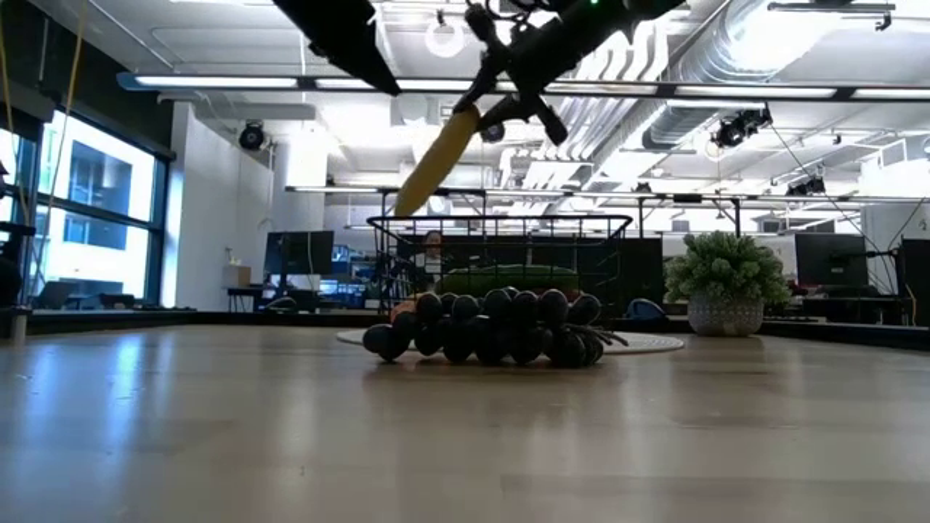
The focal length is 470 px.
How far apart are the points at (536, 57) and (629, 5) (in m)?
0.114
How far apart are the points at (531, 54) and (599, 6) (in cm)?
8.2
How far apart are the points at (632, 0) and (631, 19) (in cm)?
3.2
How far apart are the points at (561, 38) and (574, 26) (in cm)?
1.7
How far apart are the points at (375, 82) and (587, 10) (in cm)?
23.6
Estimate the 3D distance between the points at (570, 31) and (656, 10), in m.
0.098
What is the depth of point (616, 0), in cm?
49.6
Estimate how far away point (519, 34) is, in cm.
57.0
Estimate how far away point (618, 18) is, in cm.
49.5
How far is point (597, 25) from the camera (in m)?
0.503
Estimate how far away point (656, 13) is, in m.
0.520
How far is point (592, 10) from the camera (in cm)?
49.8
